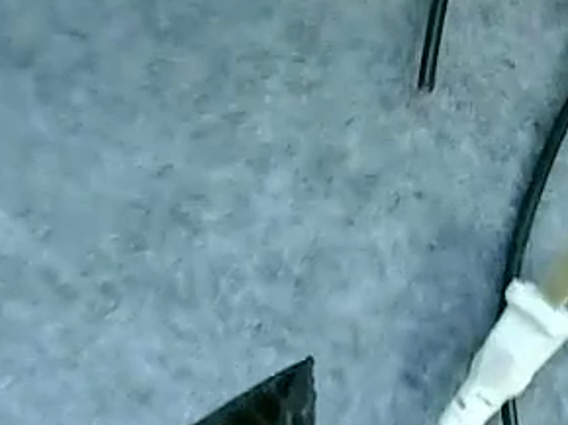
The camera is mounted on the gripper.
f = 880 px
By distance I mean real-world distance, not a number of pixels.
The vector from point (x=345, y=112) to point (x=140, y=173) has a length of 4 centimetres.
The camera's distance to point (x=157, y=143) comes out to 19 centimetres.
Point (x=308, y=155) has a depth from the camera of 19 centimetres.
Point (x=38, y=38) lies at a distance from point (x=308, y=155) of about 6 centimetres.
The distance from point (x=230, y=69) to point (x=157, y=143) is 2 centimetres.
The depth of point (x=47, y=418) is 19 centimetres.
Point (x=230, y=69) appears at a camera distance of 19 centimetres.
